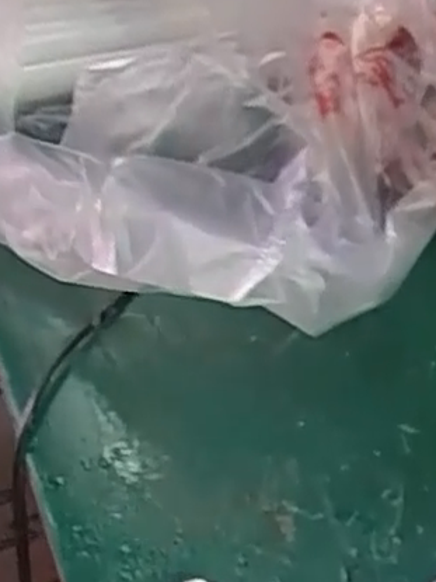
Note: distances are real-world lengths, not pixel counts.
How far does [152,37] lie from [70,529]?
314 mm

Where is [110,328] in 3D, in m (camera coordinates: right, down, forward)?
(-0.052, 0.019, 0.443)

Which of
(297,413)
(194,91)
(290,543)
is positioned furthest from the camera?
(194,91)

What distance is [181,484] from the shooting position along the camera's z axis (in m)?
0.375

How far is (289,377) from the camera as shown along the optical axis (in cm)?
41.4

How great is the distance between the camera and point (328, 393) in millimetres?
406

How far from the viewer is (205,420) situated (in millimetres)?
399

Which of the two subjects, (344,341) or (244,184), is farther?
(344,341)

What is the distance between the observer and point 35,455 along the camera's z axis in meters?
0.382

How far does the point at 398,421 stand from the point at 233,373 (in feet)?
0.252

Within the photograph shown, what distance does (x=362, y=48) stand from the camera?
51.0 centimetres

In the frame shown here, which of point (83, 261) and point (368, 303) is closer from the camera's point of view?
point (368, 303)

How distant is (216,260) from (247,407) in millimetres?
73

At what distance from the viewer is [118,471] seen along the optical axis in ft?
1.246

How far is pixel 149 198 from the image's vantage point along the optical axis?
15.90 inches

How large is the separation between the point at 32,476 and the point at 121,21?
11.85 inches

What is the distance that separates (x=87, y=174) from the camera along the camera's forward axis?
16.36 inches

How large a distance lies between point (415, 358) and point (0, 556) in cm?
67.5

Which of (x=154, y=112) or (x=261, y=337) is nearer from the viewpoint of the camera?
(x=261, y=337)

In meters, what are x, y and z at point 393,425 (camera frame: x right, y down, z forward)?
(0.075, 0.058, 0.390)

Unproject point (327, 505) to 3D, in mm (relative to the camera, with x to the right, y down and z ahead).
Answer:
(44, 87, 365)

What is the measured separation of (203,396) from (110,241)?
0.080m

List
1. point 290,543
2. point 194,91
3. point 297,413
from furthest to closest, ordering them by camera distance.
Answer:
point 194,91, point 297,413, point 290,543
